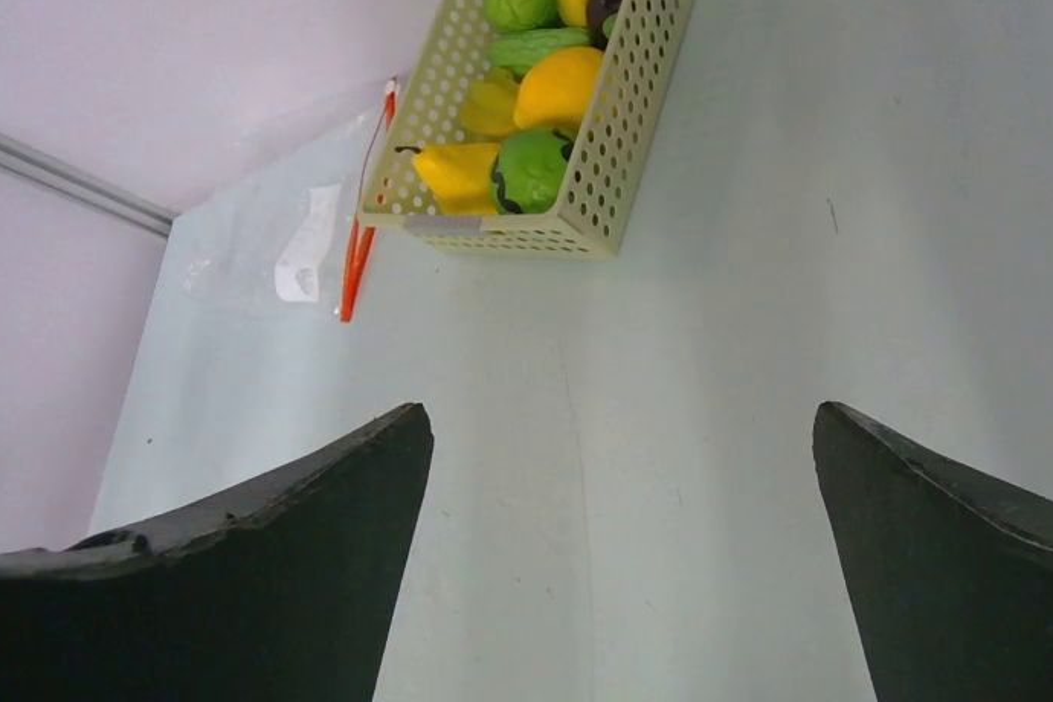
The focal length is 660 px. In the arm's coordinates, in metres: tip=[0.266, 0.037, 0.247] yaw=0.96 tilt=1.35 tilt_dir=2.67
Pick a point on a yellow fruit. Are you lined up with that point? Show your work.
Yellow fruit: at (557, 87)
Where the gripper would land if it went straight down: (860, 534)
Error right in the image: about -0.154 m
Error up in the image: about 0.316 m
Image right, in the arm's axes = (cos(yaw), sin(yaw)) = (cos(0.96), sin(0.96)) = (0.574, 0.819)
Image up, in the arm's axes = (-sin(yaw), cos(yaw)) = (-0.819, 0.574)
Move = error right * image right + error up * image up = -0.154 * (0.574, 0.819) + 0.316 * (-0.819, 0.574) = (-0.347, 0.055) m
Target = tip + move = (0.266, 0.037) + (-0.347, 0.055) = (-0.081, 0.092) m
Distance to move = sqrt((-0.347)^2 + 0.055^2) = 0.351 m
Lined up (within 0.02 m)? 0.351 >= 0.02, so no
